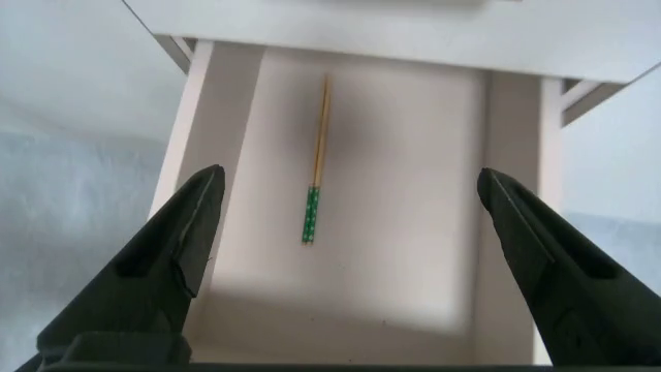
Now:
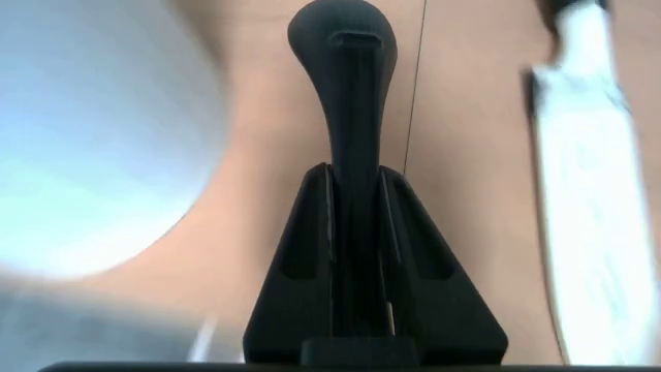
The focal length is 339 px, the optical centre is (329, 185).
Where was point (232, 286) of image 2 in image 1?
out of view
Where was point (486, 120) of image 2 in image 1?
out of view
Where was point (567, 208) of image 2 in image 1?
out of view
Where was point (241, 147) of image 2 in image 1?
out of view
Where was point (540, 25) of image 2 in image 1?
out of view
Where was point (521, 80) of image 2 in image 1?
out of view
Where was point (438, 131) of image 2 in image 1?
out of view
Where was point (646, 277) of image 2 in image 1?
out of view
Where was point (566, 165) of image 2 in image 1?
out of view
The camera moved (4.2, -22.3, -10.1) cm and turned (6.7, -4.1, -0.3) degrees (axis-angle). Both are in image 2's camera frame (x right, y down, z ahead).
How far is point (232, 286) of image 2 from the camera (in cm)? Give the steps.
Same point in image 1: out of view, so can't triangulate
Estimated depth ≈ 20.0 cm
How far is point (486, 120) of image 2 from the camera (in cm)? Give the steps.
Same point in image 1: out of view, so can't triangulate
Estimated depth ≈ 21.9 cm
